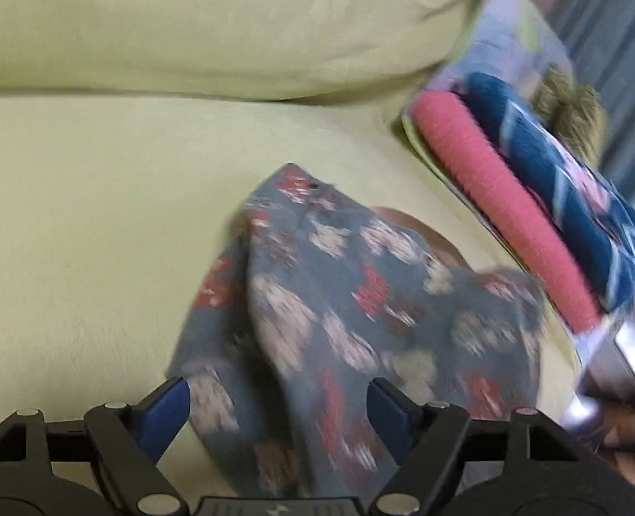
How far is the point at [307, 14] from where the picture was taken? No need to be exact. 45cm
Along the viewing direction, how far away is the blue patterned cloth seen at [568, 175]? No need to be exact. 57cm
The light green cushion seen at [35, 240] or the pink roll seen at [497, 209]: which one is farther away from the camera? the pink roll
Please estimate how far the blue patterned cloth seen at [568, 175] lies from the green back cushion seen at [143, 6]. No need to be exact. 64cm
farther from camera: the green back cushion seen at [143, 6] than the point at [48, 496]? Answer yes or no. yes
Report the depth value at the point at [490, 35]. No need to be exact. 62cm
